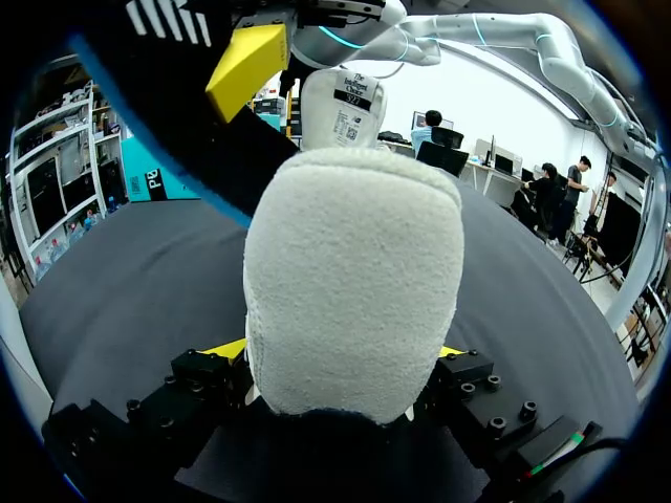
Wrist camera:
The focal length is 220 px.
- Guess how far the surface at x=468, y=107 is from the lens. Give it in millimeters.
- Its depth is about 2271mm.
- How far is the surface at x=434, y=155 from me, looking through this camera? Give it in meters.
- Looks like 1.579m.
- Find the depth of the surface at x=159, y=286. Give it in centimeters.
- 16.1cm or so.
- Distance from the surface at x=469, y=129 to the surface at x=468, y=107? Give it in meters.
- Around 0.360m.
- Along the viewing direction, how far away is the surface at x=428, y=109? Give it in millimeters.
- Around 2404mm.
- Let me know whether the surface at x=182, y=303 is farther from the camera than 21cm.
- no
